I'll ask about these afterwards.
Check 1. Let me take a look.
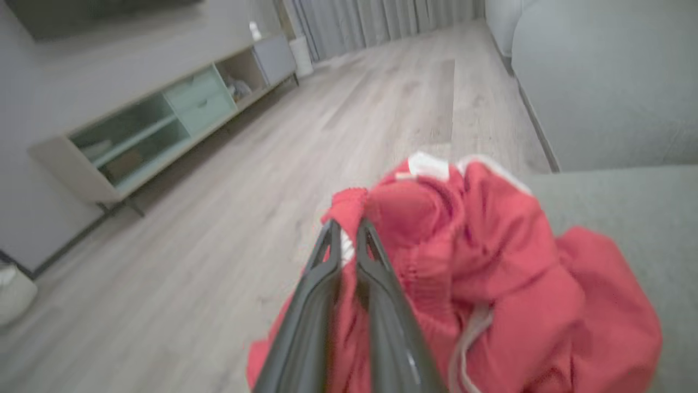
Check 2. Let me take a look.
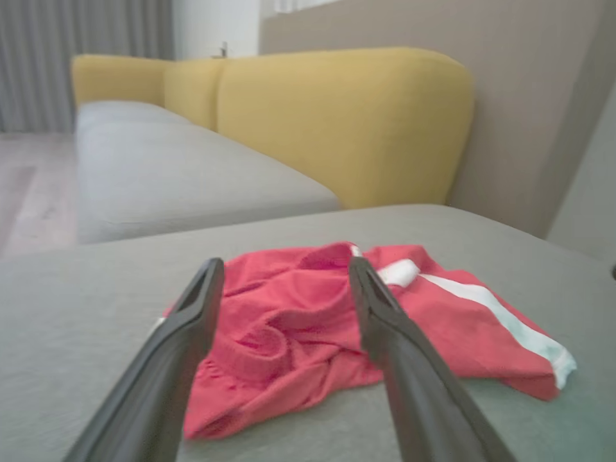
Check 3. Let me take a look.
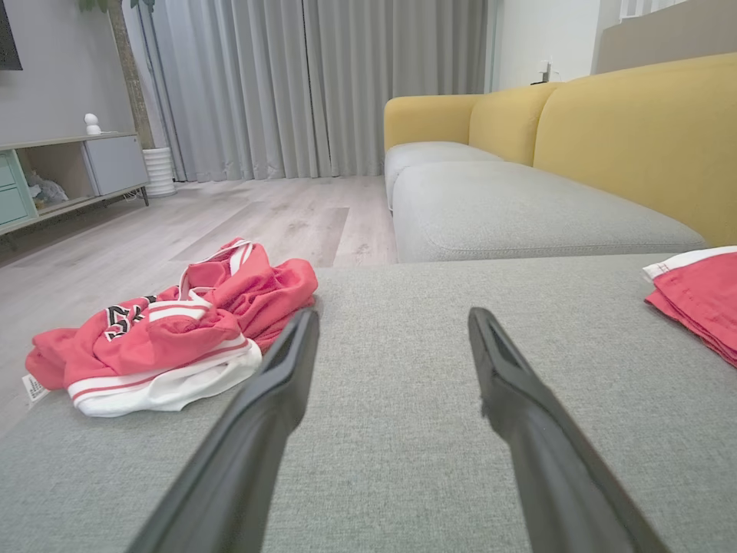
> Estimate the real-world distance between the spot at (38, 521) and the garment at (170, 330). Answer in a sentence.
The garment at (170, 330) lies at a distance from the spot at (38, 521) of about 0.12 m.
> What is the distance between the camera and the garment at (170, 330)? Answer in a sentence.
The garment at (170, 330) has a depth from the camera of 0.26 m.
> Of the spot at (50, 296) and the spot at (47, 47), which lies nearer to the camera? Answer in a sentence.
The nearer to the camera, of the spot at (50, 296) and the spot at (47, 47), is the spot at (50, 296).
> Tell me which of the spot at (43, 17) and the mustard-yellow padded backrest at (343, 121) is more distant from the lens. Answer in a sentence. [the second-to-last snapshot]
Of the spot at (43, 17) and the mustard-yellow padded backrest at (343, 121), the camera is farther from the spot at (43, 17).
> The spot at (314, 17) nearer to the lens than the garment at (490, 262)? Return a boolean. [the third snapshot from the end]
False
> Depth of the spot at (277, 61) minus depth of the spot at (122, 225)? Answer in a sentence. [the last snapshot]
Seen from the camera, the spot at (277, 61) lies further off than the spot at (122, 225) by about 1.08 m.
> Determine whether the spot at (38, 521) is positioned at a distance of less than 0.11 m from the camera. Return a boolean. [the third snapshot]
False
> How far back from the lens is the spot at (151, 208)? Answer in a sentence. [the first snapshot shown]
The spot at (151, 208) sits 1.45 m from the camera.
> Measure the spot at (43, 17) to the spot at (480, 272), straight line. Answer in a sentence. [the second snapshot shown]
A straight line from the spot at (43, 17) to the spot at (480, 272) would be 3.74 m long.
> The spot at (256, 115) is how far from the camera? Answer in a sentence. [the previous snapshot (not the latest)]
The z-distance from the camera to the spot at (256, 115) is 1.20 m.
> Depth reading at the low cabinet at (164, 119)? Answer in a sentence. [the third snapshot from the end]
The estimated depth of the low cabinet at (164, 119) from the camera is 1.52 m.
